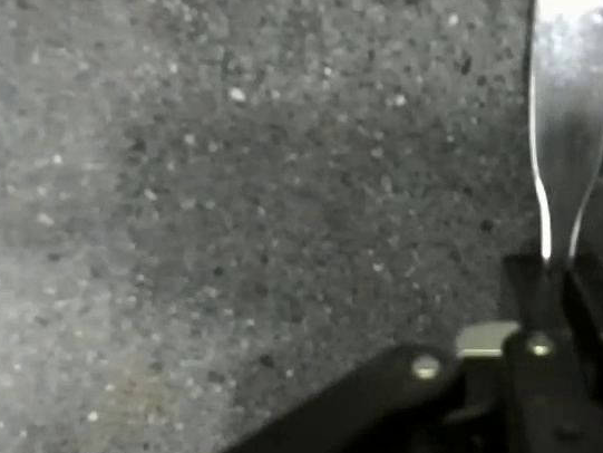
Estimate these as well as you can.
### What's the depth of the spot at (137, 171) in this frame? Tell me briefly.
That's 176 millimeters.

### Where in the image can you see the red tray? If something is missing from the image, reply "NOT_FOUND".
NOT_FOUND

